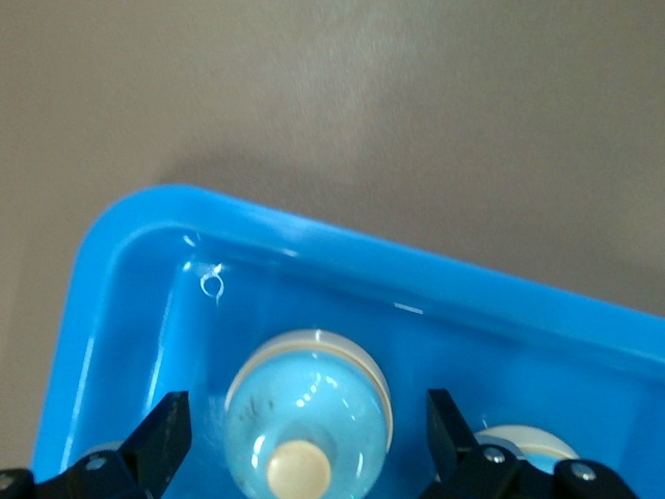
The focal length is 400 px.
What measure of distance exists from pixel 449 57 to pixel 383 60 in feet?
0.082

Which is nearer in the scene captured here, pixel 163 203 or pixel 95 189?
pixel 163 203

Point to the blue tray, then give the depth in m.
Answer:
(125, 238), 0.131 m

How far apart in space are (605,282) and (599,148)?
53mm

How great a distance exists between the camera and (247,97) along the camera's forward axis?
0.517 feet

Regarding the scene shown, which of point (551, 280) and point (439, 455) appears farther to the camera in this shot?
point (551, 280)

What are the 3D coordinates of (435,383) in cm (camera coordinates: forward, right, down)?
(16.3, 4.1, 5.4)

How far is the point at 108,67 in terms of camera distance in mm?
159

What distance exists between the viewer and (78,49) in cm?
15.9

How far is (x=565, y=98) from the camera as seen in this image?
152 mm

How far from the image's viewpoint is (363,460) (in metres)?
0.120

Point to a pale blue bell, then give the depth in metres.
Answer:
(309, 416), 0.117 metres

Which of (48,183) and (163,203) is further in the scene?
(48,183)

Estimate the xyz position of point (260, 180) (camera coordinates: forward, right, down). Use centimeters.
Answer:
(16.1, -3.0, -2.8)

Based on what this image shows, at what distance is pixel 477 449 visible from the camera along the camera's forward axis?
108mm

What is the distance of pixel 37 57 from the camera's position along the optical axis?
0.160 meters

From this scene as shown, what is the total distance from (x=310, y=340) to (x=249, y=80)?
103mm

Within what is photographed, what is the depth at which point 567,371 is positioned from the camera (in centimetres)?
15.9

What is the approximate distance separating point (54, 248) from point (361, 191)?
0.131 m
